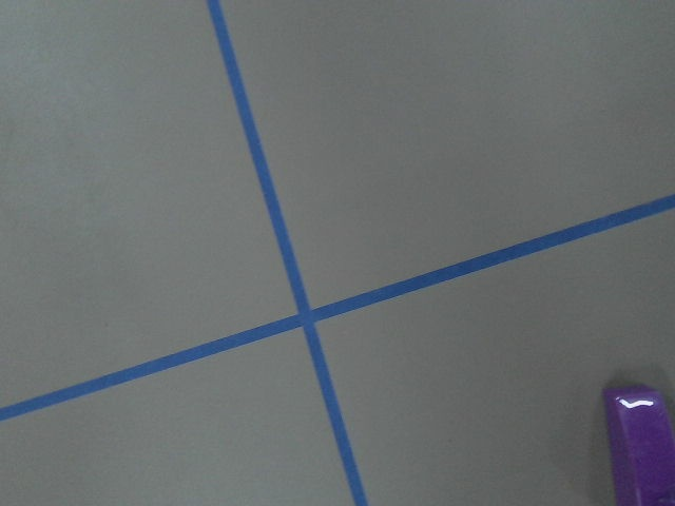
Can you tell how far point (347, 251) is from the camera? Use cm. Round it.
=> 39cm
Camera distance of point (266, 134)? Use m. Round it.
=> 0.39m
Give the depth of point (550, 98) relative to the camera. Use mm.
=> 374mm
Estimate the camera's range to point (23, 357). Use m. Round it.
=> 0.41m
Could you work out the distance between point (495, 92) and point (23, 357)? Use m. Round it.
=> 0.44m
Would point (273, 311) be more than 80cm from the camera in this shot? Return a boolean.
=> False
